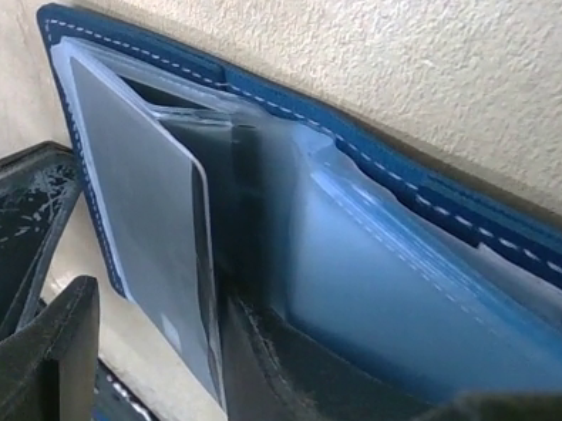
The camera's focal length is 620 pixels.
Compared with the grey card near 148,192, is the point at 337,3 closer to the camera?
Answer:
Yes
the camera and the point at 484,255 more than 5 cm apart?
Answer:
Yes
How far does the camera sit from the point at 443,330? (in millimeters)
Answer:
98 mm
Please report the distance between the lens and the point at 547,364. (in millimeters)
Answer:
87 mm
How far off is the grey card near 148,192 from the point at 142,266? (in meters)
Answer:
0.034 m
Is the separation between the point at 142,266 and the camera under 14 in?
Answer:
Yes
